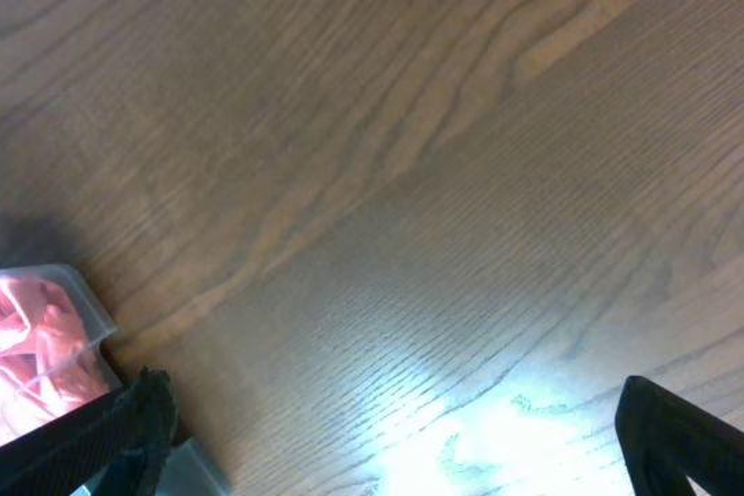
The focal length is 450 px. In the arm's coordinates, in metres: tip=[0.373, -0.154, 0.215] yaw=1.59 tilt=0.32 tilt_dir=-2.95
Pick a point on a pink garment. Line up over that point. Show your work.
Pink garment: at (21, 328)
Spot straight below the gripper: (415, 260)
Gap right in the image ≈ -0.248 m
Gap up in the image ≈ -0.038 m
Image right, in the arm's axes = (cos(yaw), sin(yaw)) = (cos(1.59), sin(1.59)) = (-0.019, 1.000)
Image up, in the arm's axes = (-sin(yaw), cos(yaw)) = (-1.000, -0.019)
Move = gap right · image right + gap up · image up = -0.248 · (-0.019, 1.000) + (-0.038) · (-1.000, -0.019) = (0.043, -0.247) m
Goal = tip + move = (0.373, -0.154) + (0.043, -0.247) = (0.416, -0.401) m
Distance to move = √(0.043² + (-0.247)²) = 0.251 m
Lined up before moving (within 0.02 m)? 0.251 ≥ 0.02, so no
